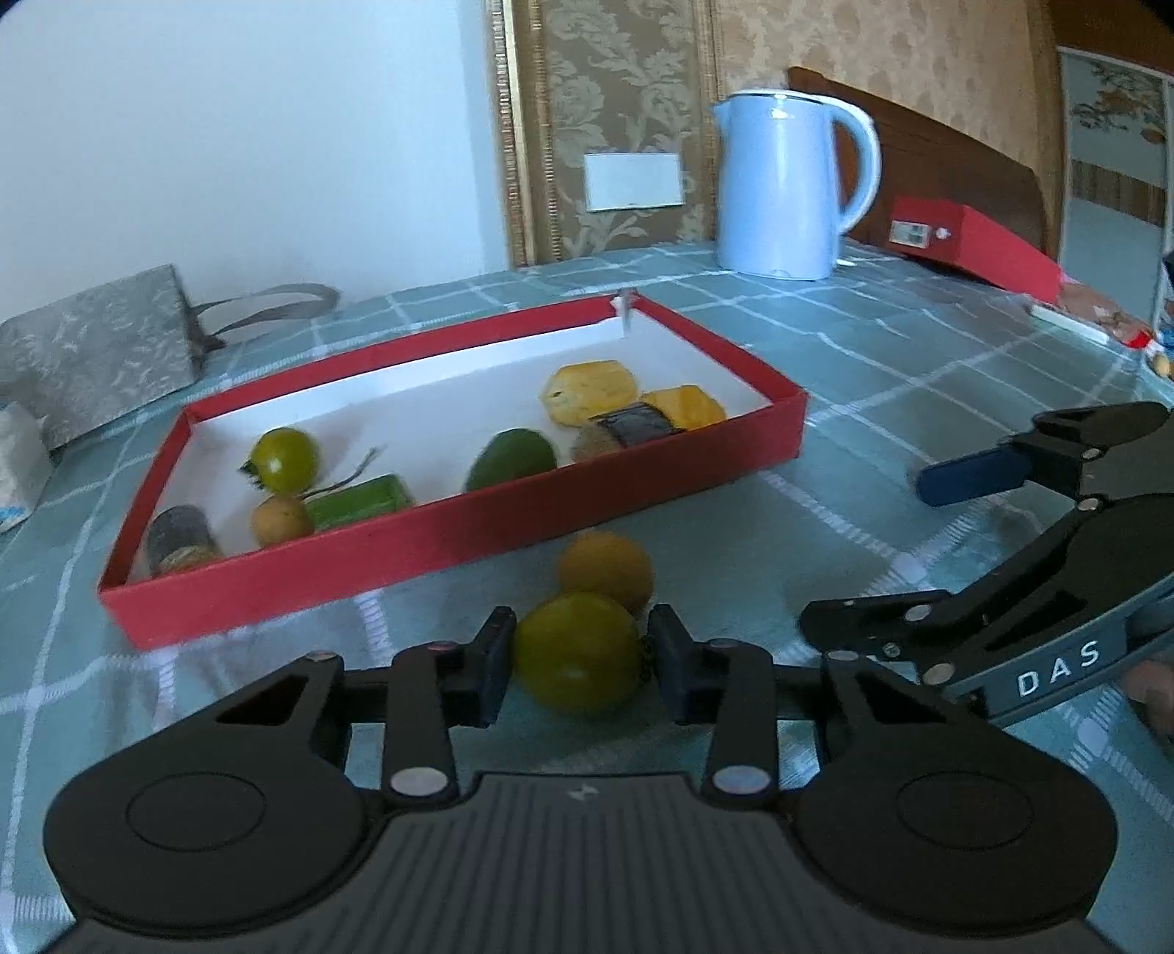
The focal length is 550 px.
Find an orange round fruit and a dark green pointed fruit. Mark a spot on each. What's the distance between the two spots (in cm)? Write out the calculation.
Orange round fruit: pixel (606, 571), depth: about 17.1 cm
Dark green pointed fruit: pixel (511, 459), depth: about 21.2 cm
Gap across the image: about 5.1 cm
Depth gap = 21.2 - 17.1 = 4.1 cm
Distance = sqrt(gap across the image^2 + depth gap^2) = sqrt(5.1^2 + 4.1^2) = 6.5 cm
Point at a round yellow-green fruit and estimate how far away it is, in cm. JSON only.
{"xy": [578, 654], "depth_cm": 12.7}
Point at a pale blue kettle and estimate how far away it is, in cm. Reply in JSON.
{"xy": [786, 191], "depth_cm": 54.0}
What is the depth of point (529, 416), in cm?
30.3
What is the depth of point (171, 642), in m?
0.166
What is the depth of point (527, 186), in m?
0.677
